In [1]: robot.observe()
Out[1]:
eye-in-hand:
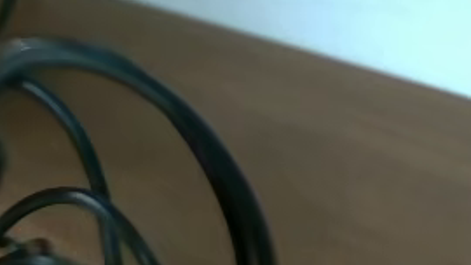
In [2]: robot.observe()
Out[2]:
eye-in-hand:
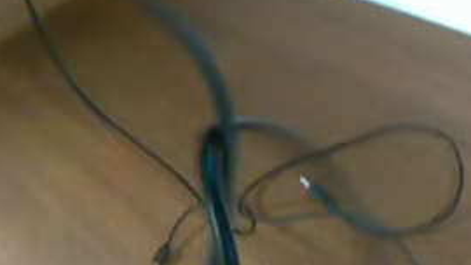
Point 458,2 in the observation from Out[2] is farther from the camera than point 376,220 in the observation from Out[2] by 15.6 centimetres.
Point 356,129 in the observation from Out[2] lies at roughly 65.9 centimetres from the camera.
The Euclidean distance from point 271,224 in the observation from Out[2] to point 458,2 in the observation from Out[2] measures 39.2 centimetres.
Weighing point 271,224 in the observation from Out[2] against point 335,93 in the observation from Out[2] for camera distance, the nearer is point 271,224 in the observation from Out[2].
